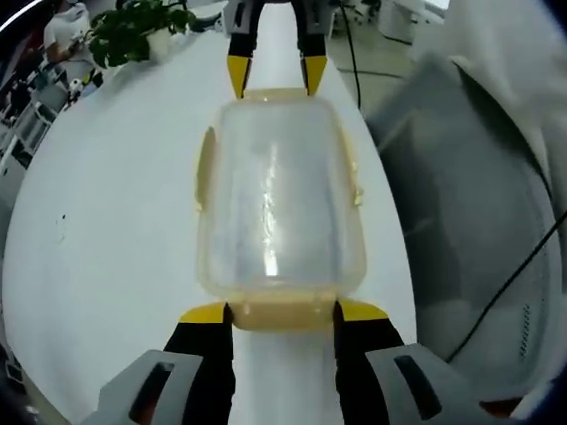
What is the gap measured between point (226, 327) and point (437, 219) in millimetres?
270

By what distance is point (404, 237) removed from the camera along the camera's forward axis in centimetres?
26.3

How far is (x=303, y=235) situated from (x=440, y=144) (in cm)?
21.9

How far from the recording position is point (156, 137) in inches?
12.29

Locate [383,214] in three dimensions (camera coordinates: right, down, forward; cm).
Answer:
(12.6, 0.3, 24.7)

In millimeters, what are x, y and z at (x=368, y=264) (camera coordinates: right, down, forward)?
(97, 60, 224)

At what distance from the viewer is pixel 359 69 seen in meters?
1.720

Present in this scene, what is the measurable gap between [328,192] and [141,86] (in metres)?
0.575

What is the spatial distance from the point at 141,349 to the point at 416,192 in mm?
423

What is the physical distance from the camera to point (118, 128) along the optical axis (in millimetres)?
337

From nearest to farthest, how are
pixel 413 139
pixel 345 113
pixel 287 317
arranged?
pixel 287 317 < pixel 413 139 < pixel 345 113

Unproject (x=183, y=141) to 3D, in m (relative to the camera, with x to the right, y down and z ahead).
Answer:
(-0.162, -0.114, 0.303)

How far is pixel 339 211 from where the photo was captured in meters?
0.194

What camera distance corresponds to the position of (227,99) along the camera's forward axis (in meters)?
0.343

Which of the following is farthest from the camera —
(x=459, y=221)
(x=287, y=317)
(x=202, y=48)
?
(x=202, y=48)

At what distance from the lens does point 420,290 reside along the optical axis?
0.223 metres

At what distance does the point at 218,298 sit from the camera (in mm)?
211

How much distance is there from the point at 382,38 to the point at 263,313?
3.852m

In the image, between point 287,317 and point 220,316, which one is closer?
point 220,316

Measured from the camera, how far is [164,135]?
1.025 ft

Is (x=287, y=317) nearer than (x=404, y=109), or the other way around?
(x=287, y=317)

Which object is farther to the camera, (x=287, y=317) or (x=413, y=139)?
(x=413, y=139)

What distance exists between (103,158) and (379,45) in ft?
10.943
